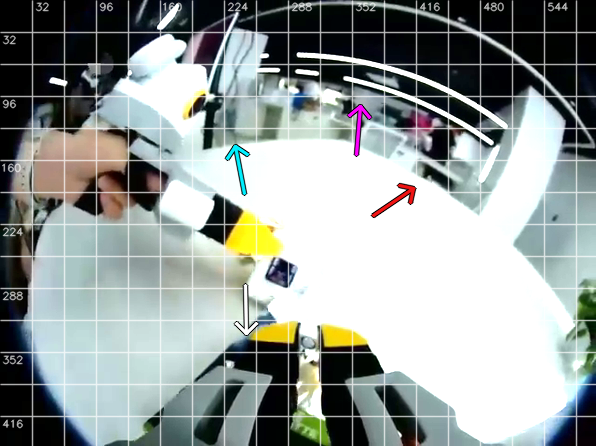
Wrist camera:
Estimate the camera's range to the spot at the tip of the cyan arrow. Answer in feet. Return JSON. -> {"estimate_ft": 1.5}
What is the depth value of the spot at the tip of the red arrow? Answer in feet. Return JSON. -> {"estimate_ft": 1.9}
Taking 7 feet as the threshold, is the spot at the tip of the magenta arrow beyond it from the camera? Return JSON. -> {"estimate": true}
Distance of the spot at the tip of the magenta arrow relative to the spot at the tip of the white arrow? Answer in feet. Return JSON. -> {"estimate_ft": 13.7}
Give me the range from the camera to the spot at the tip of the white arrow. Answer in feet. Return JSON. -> {"estimate_ft": 0.4}
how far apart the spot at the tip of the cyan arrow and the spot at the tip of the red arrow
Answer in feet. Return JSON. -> {"estimate_ft": 1.8}
